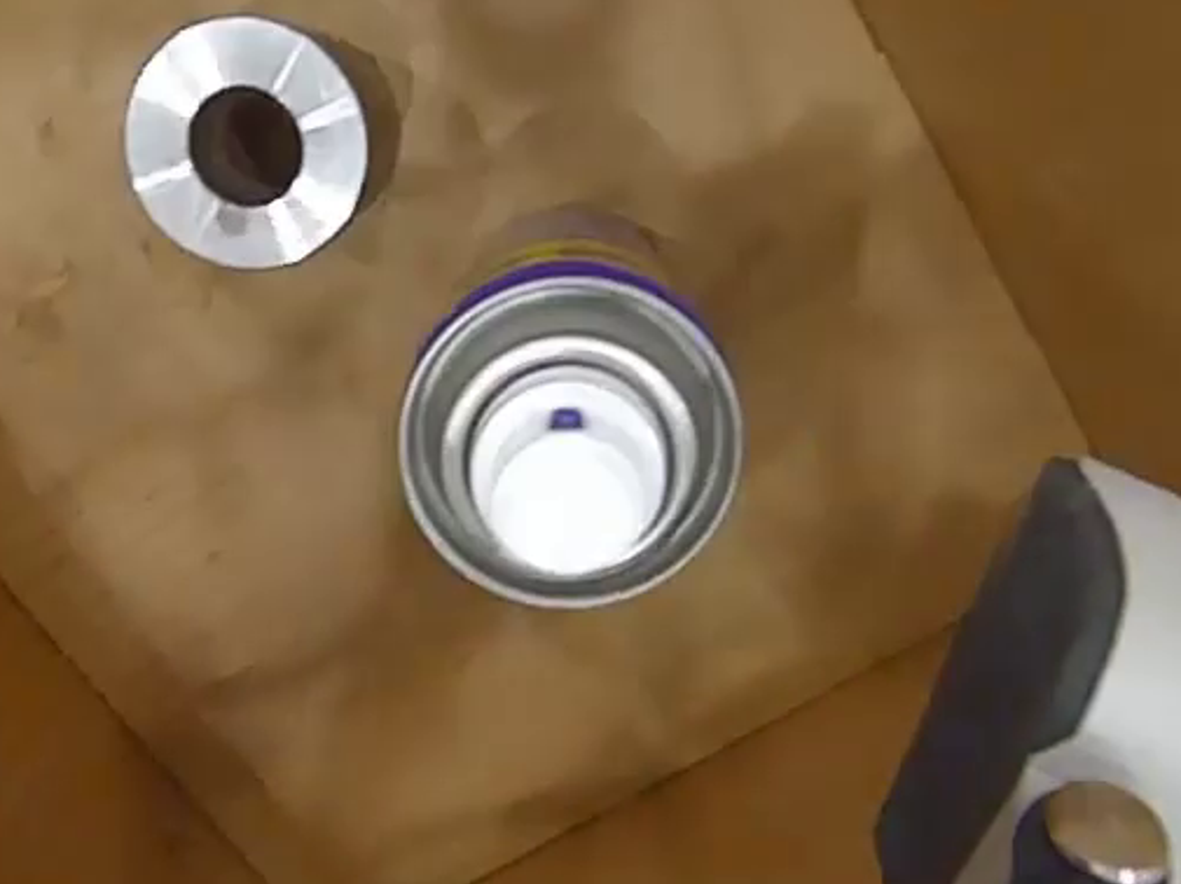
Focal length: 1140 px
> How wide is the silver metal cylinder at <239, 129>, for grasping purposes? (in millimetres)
39 mm
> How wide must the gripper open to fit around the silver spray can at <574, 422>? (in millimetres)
44 mm
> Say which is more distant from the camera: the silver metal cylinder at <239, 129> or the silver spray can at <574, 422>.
The silver metal cylinder
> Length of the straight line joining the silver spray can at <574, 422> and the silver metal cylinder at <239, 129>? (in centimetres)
8.7 cm
